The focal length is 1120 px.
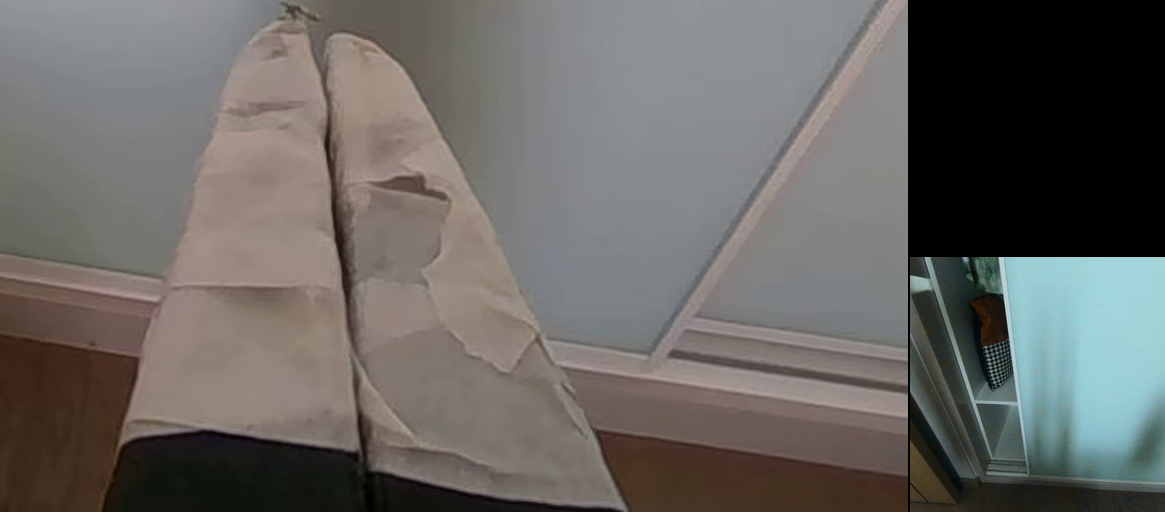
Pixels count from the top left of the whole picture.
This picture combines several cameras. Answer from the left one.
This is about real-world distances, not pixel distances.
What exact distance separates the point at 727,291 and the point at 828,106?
188 millimetres

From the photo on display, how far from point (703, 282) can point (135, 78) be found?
15.74 inches

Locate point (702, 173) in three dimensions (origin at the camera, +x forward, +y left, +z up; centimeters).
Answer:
(71.7, -14.4, 5.1)

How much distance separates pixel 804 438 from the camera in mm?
969

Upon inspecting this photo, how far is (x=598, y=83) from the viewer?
653 mm

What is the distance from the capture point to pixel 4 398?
820mm

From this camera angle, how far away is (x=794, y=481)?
98.6 centimetres

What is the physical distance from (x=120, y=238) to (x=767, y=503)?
0.550m

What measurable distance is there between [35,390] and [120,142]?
0.249 metres

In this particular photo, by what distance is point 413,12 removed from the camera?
0.611 m

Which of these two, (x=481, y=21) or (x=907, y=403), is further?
(x=907, y=403)

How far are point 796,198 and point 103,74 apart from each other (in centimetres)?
43.0

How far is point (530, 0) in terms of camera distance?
60.5cm

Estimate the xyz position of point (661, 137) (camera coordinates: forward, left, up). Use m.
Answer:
(0.691, -0.118, 0.070)

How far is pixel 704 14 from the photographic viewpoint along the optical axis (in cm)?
61.4

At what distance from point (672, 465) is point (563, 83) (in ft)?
1.367

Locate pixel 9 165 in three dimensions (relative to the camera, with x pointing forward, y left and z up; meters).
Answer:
(0.715, 0.299, 0.058)

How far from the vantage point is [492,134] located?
27.05 inches

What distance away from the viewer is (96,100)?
665mm
